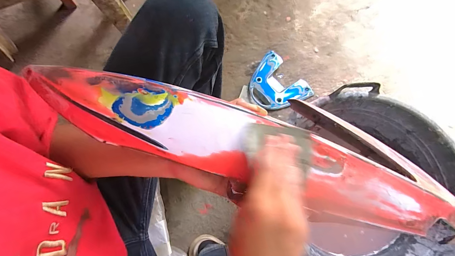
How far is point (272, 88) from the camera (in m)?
0.734
